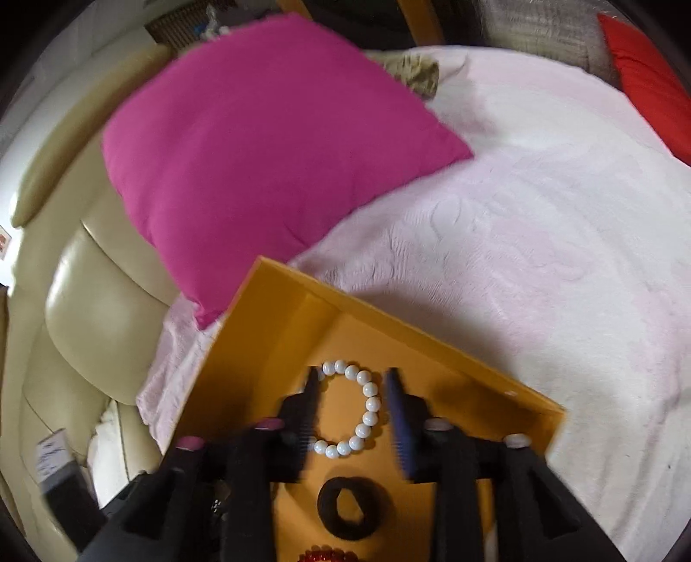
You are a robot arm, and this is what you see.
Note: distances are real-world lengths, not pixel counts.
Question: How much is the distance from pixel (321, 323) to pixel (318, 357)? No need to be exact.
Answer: 27 millimetres.

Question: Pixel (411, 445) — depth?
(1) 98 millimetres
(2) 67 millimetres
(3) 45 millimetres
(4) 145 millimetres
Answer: (2)

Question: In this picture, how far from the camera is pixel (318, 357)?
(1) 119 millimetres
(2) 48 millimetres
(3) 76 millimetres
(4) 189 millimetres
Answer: (4)

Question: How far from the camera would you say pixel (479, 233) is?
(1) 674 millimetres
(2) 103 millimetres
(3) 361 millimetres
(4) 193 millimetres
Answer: (4)

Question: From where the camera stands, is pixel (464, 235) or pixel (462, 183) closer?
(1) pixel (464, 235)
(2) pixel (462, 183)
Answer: (1)

